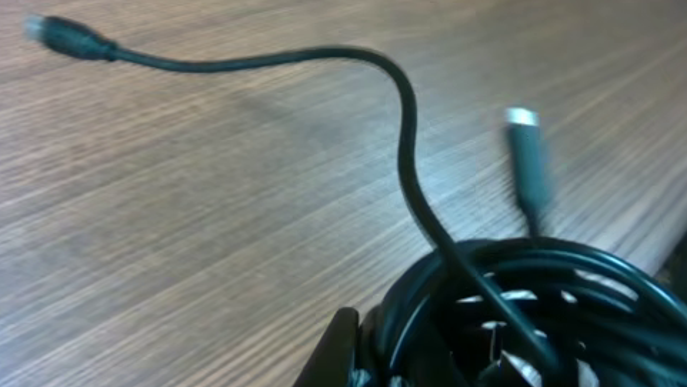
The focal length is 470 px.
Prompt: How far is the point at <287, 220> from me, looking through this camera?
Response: 0.293 m from the camera.

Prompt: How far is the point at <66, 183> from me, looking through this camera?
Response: 0.253 m from the camera.

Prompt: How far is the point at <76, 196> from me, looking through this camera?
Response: 0.253 m from the camera.

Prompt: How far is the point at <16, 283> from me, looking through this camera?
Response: 0.238 m from the camera.

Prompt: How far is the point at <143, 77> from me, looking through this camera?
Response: 0.275 m from the camera.

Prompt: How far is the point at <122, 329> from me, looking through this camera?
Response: 0.251 m from the camera.

